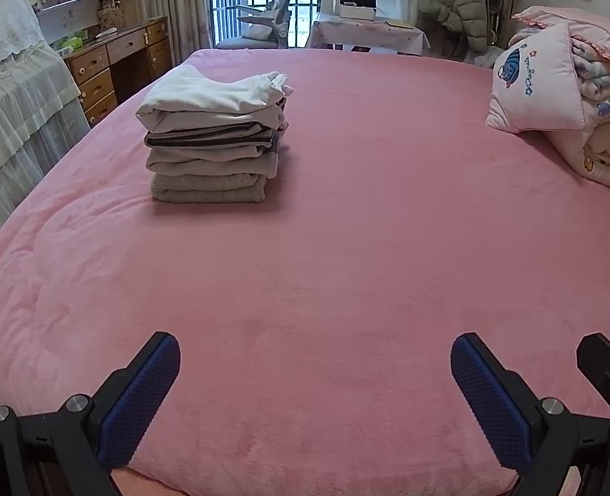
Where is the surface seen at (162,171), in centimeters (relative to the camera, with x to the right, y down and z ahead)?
(-25.9, -13.8, 53.8)

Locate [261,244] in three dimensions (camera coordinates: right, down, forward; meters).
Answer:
(-0.069, -0.006, 0.510)

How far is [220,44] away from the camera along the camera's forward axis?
190.2cm

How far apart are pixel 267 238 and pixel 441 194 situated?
14.31 inches

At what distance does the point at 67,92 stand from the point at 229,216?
1.272m

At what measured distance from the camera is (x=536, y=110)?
0.715 metres

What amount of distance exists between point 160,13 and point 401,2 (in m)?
1.860

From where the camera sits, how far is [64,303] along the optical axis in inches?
15.97

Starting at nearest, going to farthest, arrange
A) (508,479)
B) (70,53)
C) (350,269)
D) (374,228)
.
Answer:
(508,479) < (350,269) < (374,228) < (70,53)

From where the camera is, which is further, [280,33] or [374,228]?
[280,33]

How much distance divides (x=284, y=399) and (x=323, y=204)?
351 millimetres

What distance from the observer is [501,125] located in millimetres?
875

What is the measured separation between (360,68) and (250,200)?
95.8 centimetres

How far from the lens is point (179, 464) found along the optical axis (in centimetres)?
27.8

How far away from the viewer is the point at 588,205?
629 millimetres

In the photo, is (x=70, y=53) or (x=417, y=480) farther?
(x=70, y=53)

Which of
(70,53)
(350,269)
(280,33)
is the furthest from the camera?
(280,33)

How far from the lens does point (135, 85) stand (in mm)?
1938

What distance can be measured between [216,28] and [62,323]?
8.719 ft

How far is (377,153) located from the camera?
2.320 feet

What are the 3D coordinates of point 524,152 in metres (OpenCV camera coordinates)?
(0.663, -0.287, 0.781)

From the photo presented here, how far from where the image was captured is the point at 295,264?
1.580 feet

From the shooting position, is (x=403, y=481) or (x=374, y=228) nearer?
(x=403, y=481)
